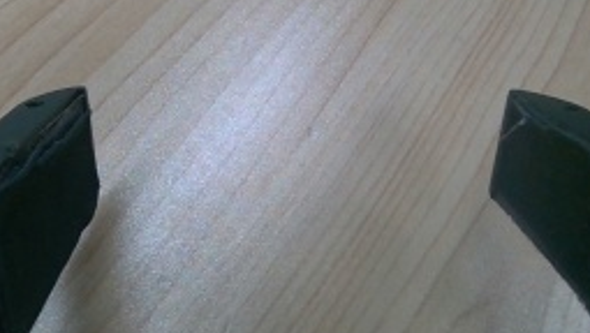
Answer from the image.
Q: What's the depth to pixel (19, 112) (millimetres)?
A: 81 millimetres.
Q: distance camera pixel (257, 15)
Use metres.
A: 0.140 metres.
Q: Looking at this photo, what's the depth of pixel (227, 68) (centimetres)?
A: 13.1 centimetres.
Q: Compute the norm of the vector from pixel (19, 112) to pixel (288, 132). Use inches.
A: 2.5 inches.
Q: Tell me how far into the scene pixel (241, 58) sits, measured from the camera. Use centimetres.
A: 13.3 centimetres.
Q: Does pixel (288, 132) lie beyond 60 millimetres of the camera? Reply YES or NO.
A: YES.
